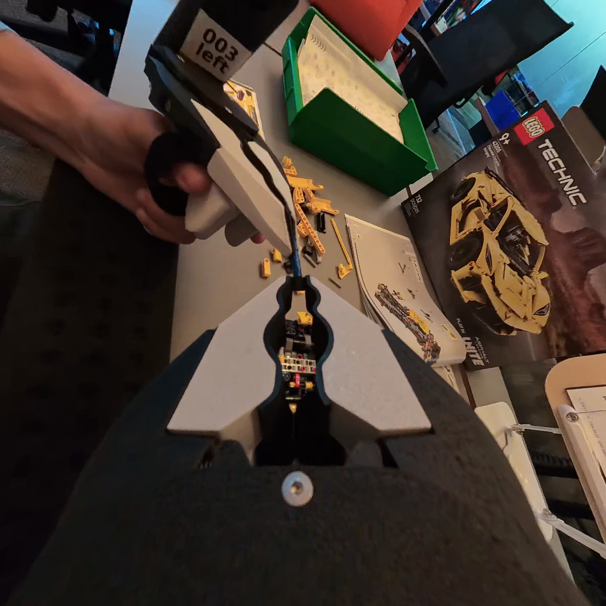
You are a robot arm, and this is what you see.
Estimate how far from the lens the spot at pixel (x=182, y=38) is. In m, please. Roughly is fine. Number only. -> 0.18
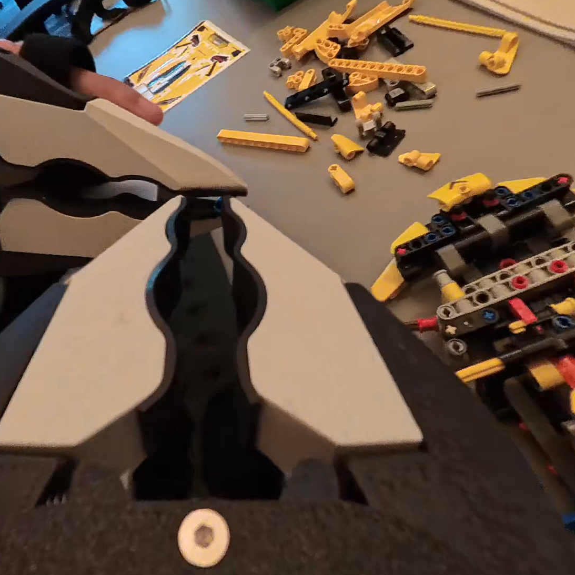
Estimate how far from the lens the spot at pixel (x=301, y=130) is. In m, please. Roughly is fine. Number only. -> 0.33
